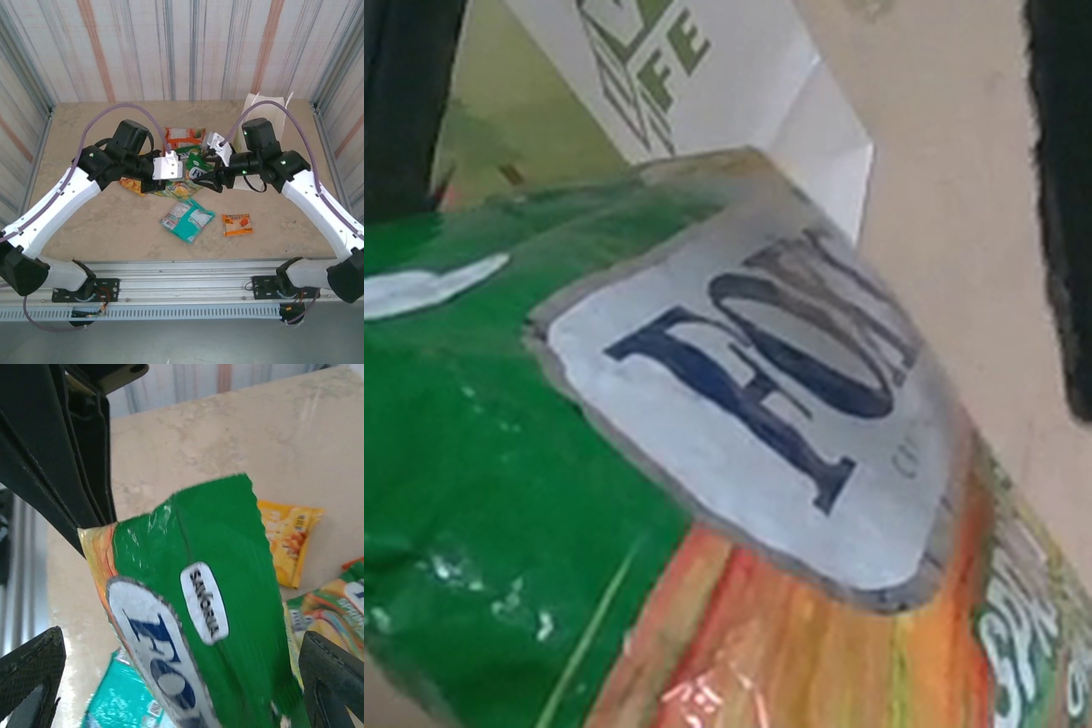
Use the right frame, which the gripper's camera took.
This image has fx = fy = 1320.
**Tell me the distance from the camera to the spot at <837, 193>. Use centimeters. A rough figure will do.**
44 centimetres.

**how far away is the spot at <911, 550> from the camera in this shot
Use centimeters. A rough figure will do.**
9 centimetres.

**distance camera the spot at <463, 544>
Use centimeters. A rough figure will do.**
7 centimetres.

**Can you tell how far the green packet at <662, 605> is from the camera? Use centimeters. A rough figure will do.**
7 centimetres.

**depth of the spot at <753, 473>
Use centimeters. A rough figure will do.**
9 centimetres.

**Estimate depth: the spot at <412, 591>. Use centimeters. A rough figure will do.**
7 centimetres.

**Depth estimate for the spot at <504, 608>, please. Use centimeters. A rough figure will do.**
7 centimetres.

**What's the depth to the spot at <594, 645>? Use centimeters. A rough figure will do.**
7 centimetres.

